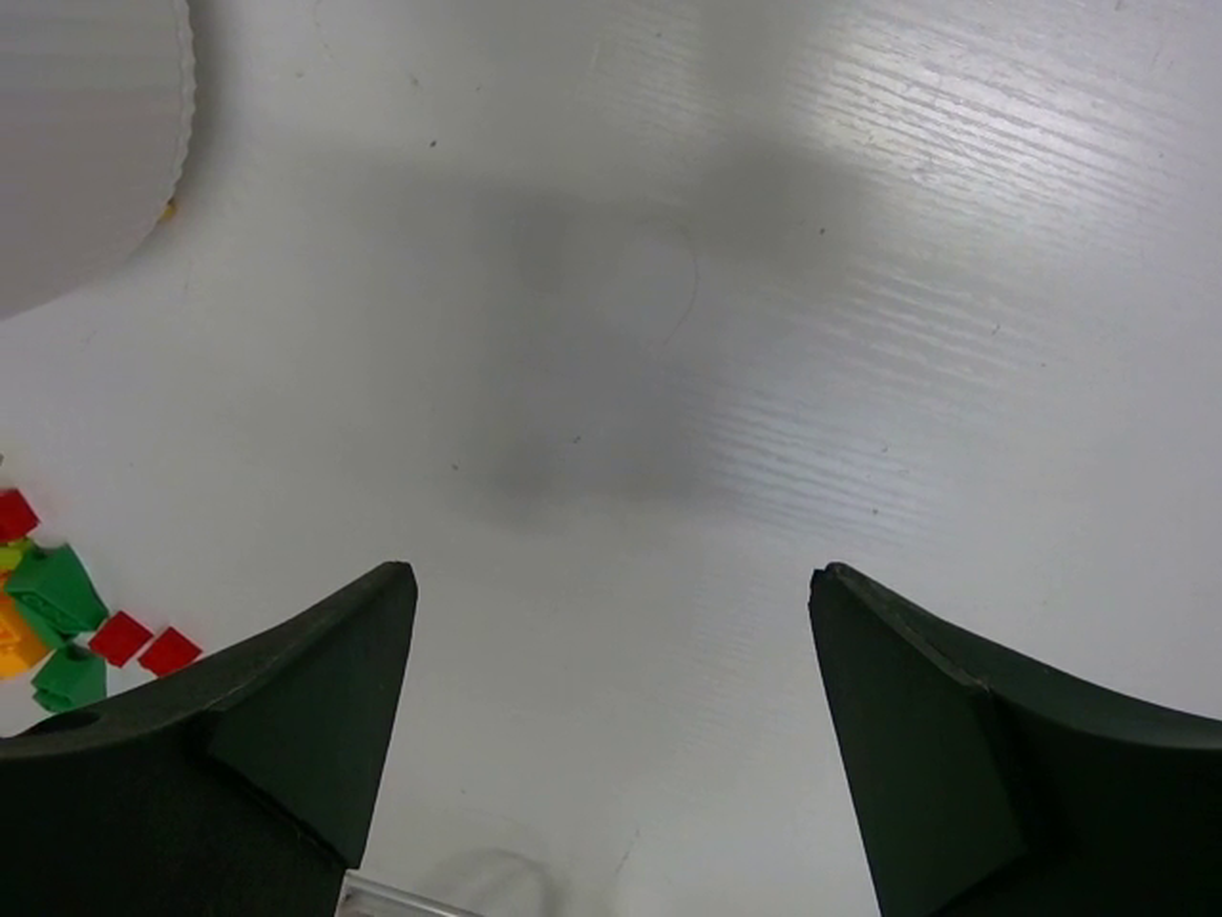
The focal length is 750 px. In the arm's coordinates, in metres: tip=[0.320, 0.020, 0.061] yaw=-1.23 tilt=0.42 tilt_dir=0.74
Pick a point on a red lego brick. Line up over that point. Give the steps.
Red lego brick: at (121, 639)
Going straight down, the gripper lands at: (658, 420)
Gap right in the picture ~ -0.209 m
Gap up in the picture ~ -0.103 m
Picture right, in the arm's axes = (cos(yaw), sin(yaw)) = (cos(-1.23), sin(-1.23)) = (0.334, -0.942)
Picture up, in the arm's axes = (-sin(yaw), cos(yaw)) = (0.942, 0.334)
Move = gap right * picture right + gap up * picture up = -0.209 * (0.334, -0.942) + (-0.103) * (0.942, 0.334) = (-0.167, 0.162) m
Goal = tip + move = (0.320, 0.020) + (-0.167, 0.162) = (0.153, 0.182) m
Distance to move = sqrt((-0.167)**2 + 0.162**2) = 0.233 m
Lined up to begin with (within 0.02 m)? 0.233 >= 0.02, so no
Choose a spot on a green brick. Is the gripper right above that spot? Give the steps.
Green brick: at (48, 583)
Going straight down, the gripper lands at: (658, 420)
Gap right in the picture ~ -0.222 m
Gap up in the picture ~ -0.074 m
Picture right, in the arm's axes = (cos(yaw), sin(yaw)) = (cos(-1.23), sin(-1.23)) = (0.334, -0.942)
Picture up, in the arm's axes = (-sin(yaw), cos(yaw)) = (0.942, 0.334)
Move = gap right * picture right + gap up * picture up = -0.222 * (0.334, -0.942) + (-0.074) * (0.942, 0.334) = (-0.144, 0.184) m
Goal = tip + move = (0.320, 0.020) + (-0.144, 0.184) = (0.176, 0.204) m
Distance to move = sqrt((-0.144)**2 + 0.184**2) = 0.234 m
Lined up (within 0.02 m)? 0.234 >= 0.02, so no
